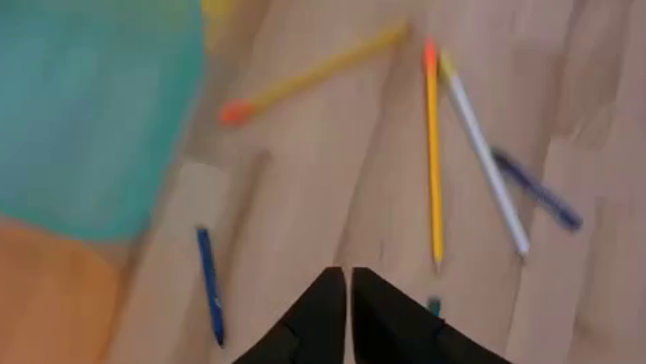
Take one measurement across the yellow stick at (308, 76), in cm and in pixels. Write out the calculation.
True span ≈ 17.2 cm
Edges: (221, 120), (406, 27)
Span in the image = √((406 − 221)² + (120 − 27)²) = 207 px
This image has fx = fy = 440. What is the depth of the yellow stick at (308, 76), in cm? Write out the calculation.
Distance = focal length × true span ÷ span in the image = 440 × 17.2 ÷ 207 = 36.6 cm
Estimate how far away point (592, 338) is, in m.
0.326
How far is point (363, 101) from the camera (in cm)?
35.4
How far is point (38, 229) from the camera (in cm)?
32.8
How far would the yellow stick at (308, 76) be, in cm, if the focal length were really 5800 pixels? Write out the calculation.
Distance = focal length × true span ÷ span in the image = 5800 × 17.2 ÷ 207 = 481.9 cm
